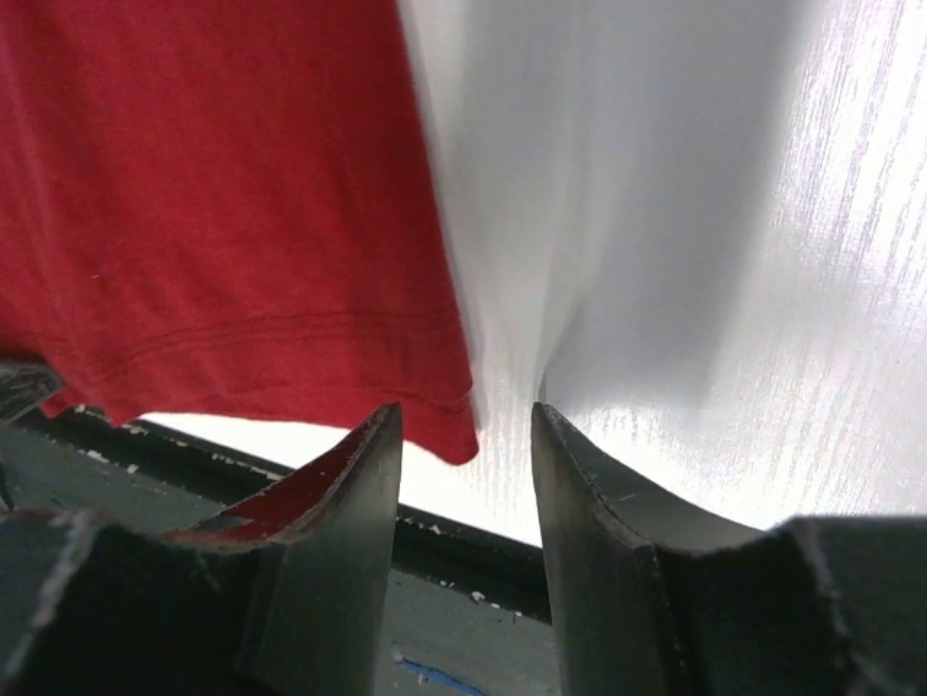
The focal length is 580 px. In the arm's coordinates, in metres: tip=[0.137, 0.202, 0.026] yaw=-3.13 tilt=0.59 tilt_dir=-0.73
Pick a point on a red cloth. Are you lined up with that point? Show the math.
Red cloth: pixel (220, 232)
Spot straight below the gripper: (492, 376)
Error right in the picture ~ -0.085 m
Error up in the picture ~ 0.033 m
Picture right, in the arm's axes = (cos(yaw), sin(yaw)) = (cos(-3.13), sin(-3.13)) = (-1.000, -0.012)
Picture up, in the arm's axes = (-sin(yaw), cos(yaw)) = (0.012, -1.000)
Move = error right * picture right + error up * picture up = -0.085 * (-1.000, -0.012) + 0.033 * (0.012, -1.000) = (0.085, -0.032) m
New position = tip + move = (0.137, 0.202) + (0.085, -0.032) = (0.222, 0.170) m
Length of the move = sqrt(0.085**2 + (-0.032)**2) = 0.091 m
Lined up (within 0.02 m)? 0.091 >= 0.02, so no
